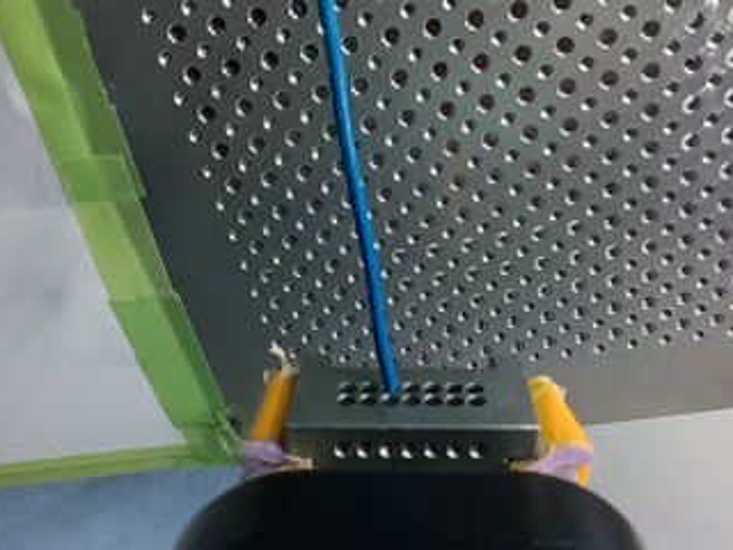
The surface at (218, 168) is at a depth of 0.38 meters.
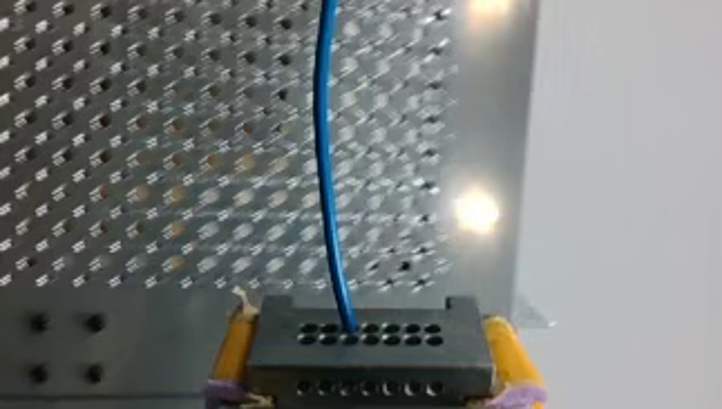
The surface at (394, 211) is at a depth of 0.41 meters.
